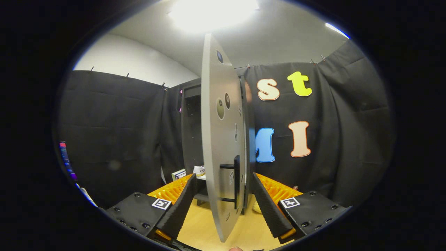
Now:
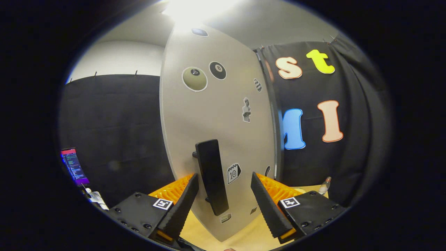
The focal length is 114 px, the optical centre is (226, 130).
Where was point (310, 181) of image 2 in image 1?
hidden
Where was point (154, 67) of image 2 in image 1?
[144, 72]
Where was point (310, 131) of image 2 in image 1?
[280, 148]
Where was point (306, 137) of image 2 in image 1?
[276, 152]
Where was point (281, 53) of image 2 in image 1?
[264, 74]
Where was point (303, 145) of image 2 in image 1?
[273, 159]
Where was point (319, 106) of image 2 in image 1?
[290, 126]
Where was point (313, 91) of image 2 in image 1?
[286, 112]
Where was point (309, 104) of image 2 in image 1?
[280, 124]
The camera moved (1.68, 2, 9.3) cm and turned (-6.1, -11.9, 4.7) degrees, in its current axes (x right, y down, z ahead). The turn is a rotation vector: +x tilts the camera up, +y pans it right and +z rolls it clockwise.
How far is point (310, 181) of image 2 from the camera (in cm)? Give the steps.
In image 1: hidden, so can't triangulate
Estimated depth ~ 54.9 cm
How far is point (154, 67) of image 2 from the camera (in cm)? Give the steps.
In image 1: (144, 72)
Lens distortion: too large to triangulate
Estimated depth ~ 110.3 cm
